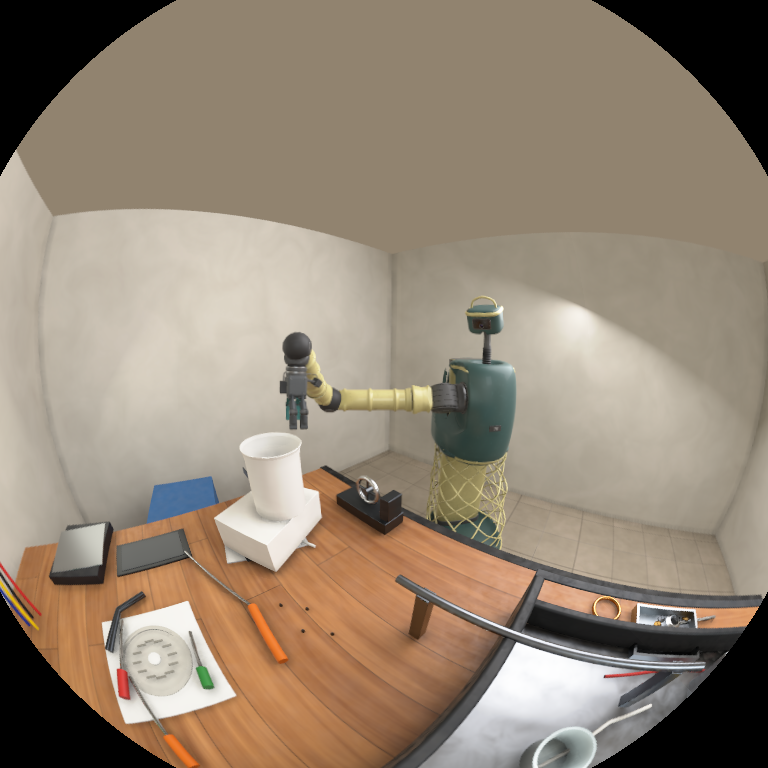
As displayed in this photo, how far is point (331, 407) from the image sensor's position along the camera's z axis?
1136mm

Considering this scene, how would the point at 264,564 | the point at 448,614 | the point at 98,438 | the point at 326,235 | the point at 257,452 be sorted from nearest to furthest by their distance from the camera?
the point at 448,614 → the point at 264,564 → the point at 257,452 → the point at 98,438 → the point at 326,235

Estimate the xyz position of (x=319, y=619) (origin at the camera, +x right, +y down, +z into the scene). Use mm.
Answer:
(-158, 577, 448)

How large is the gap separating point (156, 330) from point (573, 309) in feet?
9.863

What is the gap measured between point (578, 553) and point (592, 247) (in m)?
2.306

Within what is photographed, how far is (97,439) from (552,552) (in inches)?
125.77

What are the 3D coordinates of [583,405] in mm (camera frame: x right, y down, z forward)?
(1592, 172, 1677)

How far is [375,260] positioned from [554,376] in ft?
6.840

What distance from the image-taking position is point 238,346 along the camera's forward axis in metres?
1.716

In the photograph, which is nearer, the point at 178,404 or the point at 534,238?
the point at 178,404

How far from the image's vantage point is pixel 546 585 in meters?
0.493

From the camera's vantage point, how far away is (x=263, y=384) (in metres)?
1.914

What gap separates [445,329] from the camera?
247.1 cm

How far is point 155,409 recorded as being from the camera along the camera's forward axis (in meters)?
1.289

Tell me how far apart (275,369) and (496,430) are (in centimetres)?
166.0

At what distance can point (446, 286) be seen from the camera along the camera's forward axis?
2.388 metres

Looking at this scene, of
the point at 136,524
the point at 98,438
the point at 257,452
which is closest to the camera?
the point at 257,452

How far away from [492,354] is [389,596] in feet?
6.789

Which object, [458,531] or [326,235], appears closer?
[458,531]

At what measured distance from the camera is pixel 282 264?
6.096 ft

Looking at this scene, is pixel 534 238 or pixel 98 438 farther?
pixel 534 238

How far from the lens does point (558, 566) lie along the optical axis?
3.878ft

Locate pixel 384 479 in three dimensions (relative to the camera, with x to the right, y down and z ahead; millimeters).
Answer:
(5, 951, 2504)
